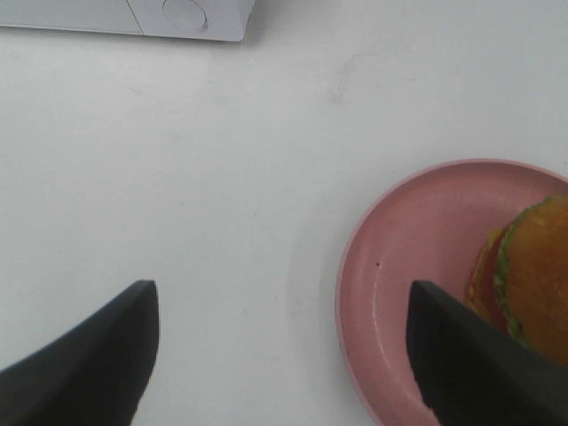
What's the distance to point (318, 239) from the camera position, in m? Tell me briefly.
Estimated at 0.335 m.

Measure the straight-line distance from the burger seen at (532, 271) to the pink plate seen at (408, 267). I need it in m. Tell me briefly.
Around 0.092 m.

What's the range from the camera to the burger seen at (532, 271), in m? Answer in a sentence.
Its depth is about 0.239 m.

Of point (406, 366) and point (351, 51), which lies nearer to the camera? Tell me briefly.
point (406, 366)

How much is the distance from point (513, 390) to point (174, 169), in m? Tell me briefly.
Approximately 0.324 m.

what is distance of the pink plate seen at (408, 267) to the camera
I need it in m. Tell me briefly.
0.320 m from the camera.

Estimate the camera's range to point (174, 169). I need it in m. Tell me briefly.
About 0.366 m.

